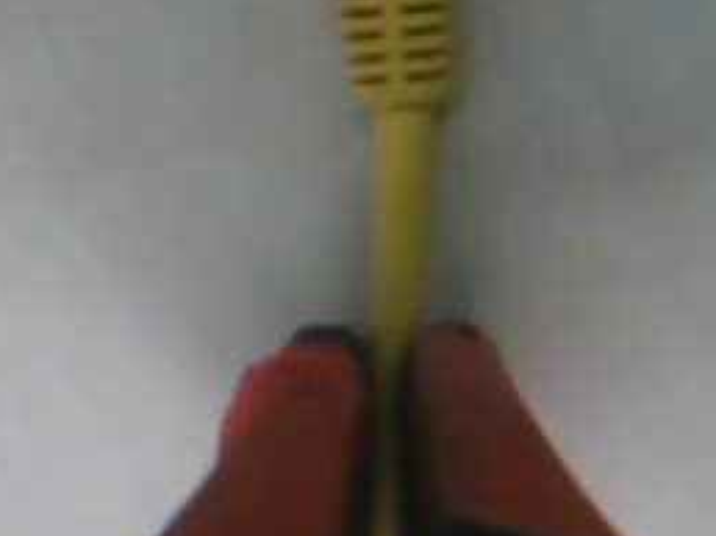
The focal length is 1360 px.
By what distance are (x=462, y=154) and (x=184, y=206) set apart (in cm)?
2.6

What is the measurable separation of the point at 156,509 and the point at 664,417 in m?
0.047

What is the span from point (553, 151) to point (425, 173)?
0.46 inches

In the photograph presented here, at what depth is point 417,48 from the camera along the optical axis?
111 millimetres

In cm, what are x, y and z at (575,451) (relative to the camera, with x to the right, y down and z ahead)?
(1.9, 1.6, 12.3)

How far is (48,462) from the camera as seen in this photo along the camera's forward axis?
13.5 centimetres

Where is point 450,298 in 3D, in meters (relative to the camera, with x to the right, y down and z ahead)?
(0.008, 0.003, 0.122)

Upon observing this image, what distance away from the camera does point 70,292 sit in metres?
0.131

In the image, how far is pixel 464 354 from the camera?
0.365 feet

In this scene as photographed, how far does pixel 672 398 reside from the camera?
0.396ft

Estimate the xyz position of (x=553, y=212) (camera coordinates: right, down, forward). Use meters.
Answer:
(0.017, -0.005, 0.120)

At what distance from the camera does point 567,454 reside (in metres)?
0.124

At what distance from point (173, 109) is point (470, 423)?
0.043 m

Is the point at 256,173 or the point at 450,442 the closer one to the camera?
the point at 450,442

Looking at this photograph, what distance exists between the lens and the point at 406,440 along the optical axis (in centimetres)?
10.8

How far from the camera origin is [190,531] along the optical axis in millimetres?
86

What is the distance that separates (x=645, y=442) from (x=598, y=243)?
18mm

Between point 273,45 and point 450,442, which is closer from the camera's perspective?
point 450,442

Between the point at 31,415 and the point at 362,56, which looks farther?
the point at 31,415

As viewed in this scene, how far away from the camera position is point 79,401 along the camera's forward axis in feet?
0.436
